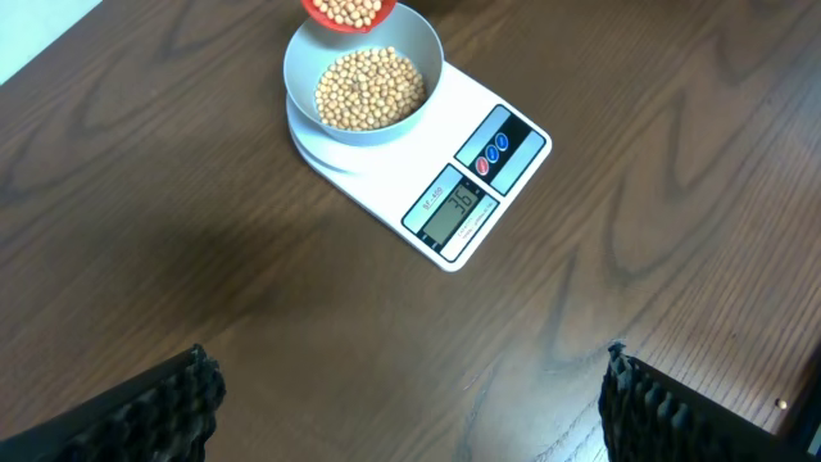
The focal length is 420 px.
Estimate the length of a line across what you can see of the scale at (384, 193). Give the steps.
Actual span ~ 15.1 cm
Opposite edges: (359, 204), (460, 72)
Apparent span = sqrt((460 - 359)**2 + (204 - 72)**2) = 166 px
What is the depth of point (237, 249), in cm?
35.5
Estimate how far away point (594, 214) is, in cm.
35.8
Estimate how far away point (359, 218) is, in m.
0.361
